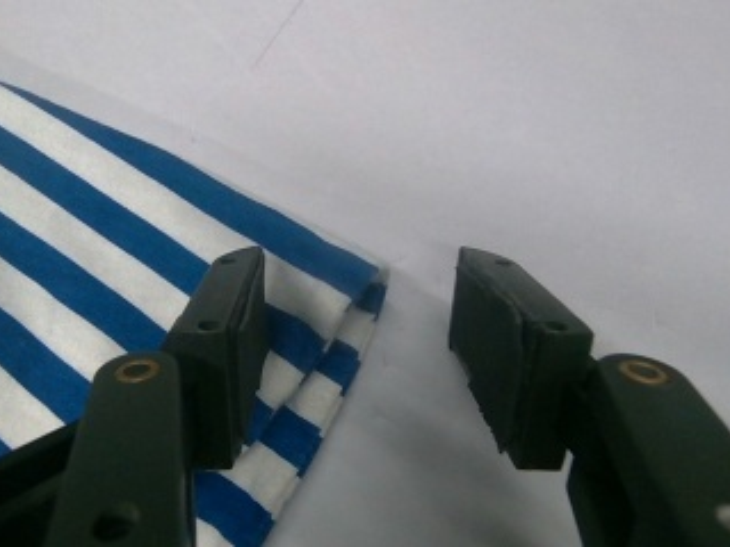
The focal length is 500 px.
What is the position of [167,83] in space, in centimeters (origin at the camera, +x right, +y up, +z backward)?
(-5.8, 5.6, -14.0)

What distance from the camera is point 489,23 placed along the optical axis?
0.480ft

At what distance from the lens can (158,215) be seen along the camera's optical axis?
12.3cm

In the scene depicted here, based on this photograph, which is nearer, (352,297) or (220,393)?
(220,393)

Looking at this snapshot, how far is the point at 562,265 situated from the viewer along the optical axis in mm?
116

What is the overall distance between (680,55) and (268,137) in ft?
0.369

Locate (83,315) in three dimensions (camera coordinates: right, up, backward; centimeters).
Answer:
(-6.9, -1.0, -11.5)

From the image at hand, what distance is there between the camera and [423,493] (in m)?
0.097

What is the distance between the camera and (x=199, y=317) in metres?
0.071

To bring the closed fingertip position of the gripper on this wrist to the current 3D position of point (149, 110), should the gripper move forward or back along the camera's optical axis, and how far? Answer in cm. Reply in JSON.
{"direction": "forward", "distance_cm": 2.4}

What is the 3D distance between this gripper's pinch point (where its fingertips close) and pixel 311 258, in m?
0.016

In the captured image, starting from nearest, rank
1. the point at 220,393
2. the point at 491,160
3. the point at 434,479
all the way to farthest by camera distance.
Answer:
the point at 220,393
the point at 434,479
the point at 491,160

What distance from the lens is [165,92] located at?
139mm

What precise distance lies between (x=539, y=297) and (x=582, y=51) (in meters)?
0.096

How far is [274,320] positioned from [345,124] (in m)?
0.060

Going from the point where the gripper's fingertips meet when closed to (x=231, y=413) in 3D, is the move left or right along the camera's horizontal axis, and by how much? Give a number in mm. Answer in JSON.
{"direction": "left", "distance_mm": 18}

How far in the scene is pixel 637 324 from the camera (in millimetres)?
110

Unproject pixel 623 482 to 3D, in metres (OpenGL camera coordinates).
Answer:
(0.028, -0.023, -0.057)

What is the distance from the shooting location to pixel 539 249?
0.118 m

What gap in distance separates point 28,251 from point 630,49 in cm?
17.0

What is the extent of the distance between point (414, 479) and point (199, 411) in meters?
0.049

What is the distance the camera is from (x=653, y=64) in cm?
13.9

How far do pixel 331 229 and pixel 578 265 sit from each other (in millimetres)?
57

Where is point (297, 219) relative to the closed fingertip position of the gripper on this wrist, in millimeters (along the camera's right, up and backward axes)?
(-15, 20, -9)

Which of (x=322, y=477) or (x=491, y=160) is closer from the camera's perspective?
(x=322, y=477)

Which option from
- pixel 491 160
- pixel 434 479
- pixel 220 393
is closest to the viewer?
pixel 220 393
